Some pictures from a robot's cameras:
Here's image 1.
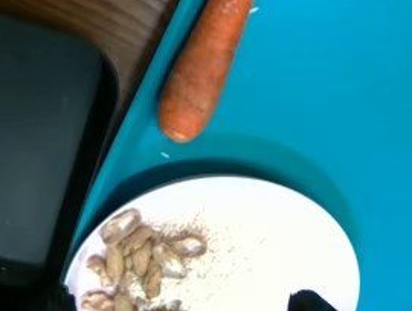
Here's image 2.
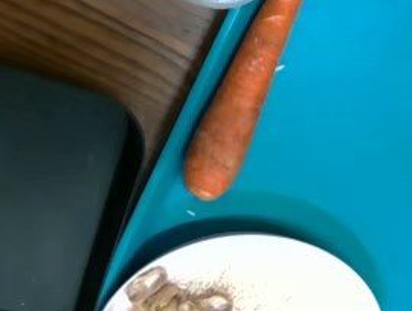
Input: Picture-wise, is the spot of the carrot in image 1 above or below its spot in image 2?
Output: Above
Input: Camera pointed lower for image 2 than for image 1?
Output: No
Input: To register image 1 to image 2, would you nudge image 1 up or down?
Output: Down
